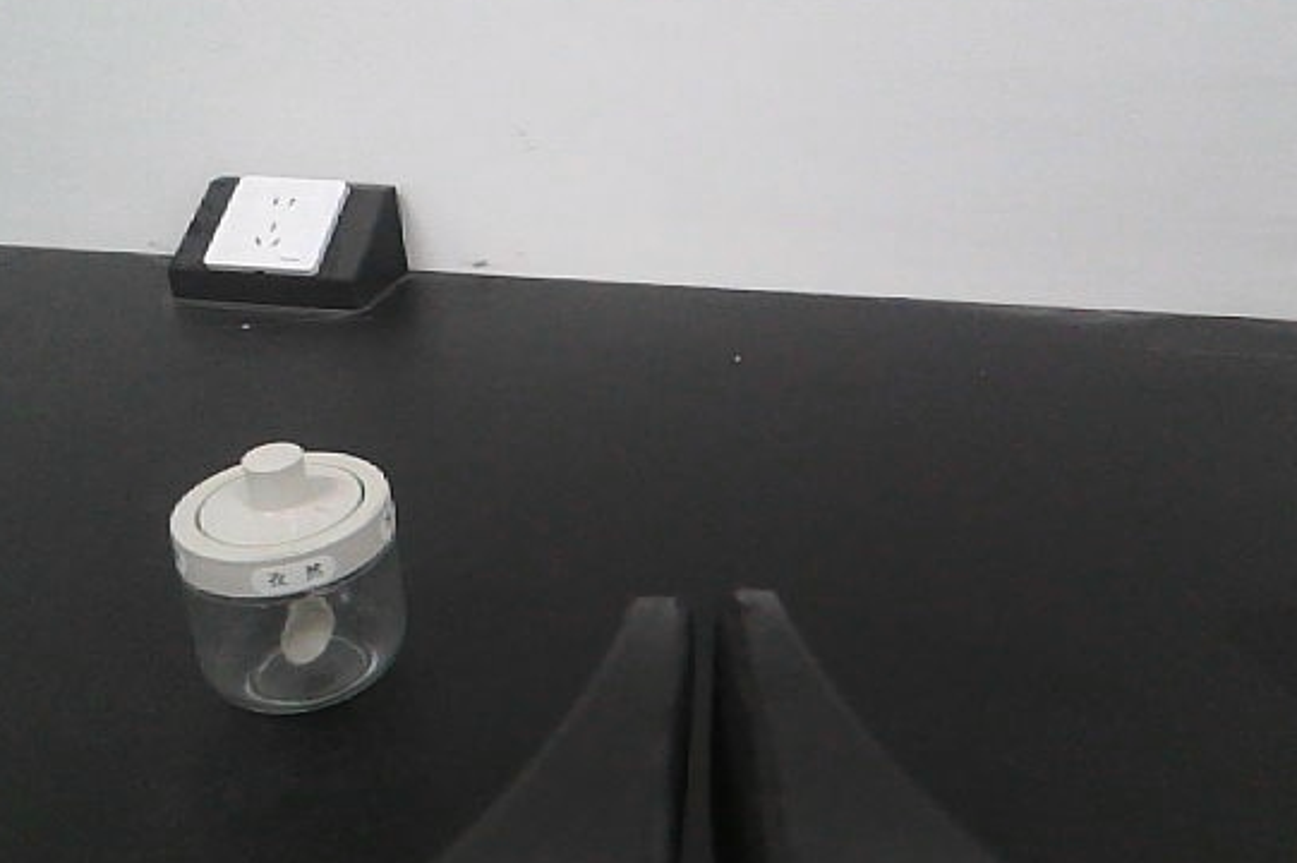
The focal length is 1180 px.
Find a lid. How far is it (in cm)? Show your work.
Pixel: (284, 521)
Edge pixels: (171, 518), (391, 518)
Apparent size = 391 - 171 = 220 px
Real size: about 8.0 cm
Distance from the camera = focal length * real size / apparent size = 1180 * 8.0 / 220 = 42.9 cm
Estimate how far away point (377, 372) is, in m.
0.753
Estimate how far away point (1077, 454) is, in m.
0.657
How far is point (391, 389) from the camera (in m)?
0.731
